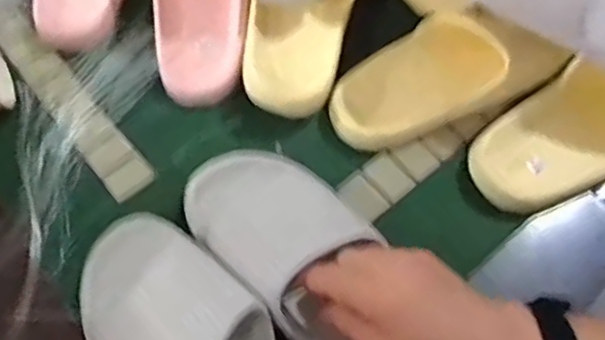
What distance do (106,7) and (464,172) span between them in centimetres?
37.5

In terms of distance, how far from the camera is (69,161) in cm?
52.9

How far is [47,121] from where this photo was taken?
1.790ft

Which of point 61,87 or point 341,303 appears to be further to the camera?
point 61,87

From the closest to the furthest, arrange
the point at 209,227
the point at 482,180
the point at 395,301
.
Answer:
the point at 395,301 < the point at 209,227 < the point at 482,180

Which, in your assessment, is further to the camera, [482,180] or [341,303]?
[482,180]

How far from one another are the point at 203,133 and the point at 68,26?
0.179m

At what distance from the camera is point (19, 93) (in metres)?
0.562

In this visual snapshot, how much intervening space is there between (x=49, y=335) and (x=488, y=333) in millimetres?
316

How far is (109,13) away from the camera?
0.587 m

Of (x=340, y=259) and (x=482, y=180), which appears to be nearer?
(x=340, y=259)

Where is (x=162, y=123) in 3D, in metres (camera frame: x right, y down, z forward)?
(-0.133, -0.044, 0.561)

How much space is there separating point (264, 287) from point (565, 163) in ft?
0.929

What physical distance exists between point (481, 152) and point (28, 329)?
0.394 metres

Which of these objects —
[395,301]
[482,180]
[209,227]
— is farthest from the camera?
[482,180]

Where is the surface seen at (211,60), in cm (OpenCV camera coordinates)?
(-8.6, -10.3, 55.8)

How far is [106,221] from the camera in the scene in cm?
51.5

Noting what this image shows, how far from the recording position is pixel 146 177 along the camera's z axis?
53.8cm

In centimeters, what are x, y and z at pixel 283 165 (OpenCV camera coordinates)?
(-1.8, -0.5, 51.6)

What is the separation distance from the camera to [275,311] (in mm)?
432

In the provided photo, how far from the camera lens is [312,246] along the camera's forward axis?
456mm

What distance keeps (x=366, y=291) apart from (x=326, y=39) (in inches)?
9.79

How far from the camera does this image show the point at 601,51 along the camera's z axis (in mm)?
505
